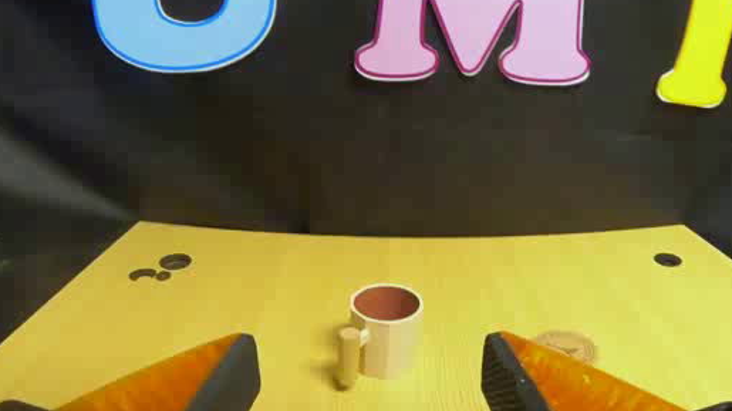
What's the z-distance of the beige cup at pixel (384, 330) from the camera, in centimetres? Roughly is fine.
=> 44 centimetres.
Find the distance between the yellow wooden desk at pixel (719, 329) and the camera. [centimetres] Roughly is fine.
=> 48 centimetres.
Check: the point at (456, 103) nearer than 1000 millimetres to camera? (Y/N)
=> Y.
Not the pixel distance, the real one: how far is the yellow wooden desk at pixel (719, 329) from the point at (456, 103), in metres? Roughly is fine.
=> 0.55 metres.
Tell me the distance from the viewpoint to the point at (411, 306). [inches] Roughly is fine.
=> 19 inches.
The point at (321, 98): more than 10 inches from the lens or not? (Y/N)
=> Y.
